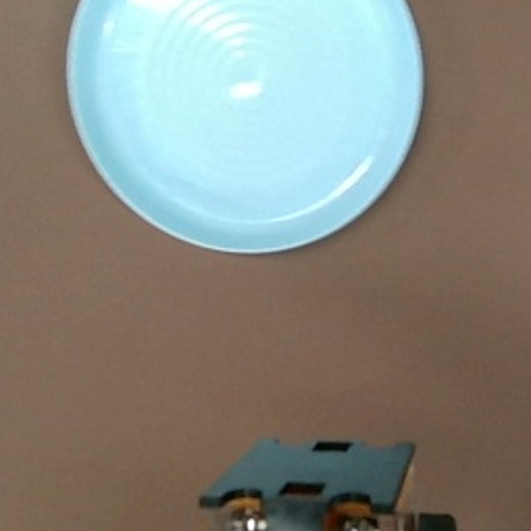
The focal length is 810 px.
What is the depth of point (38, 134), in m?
0.441
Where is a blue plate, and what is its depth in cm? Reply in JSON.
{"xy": [246, 48], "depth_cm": 44.0}
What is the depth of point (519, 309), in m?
0.485
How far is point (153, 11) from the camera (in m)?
0.431
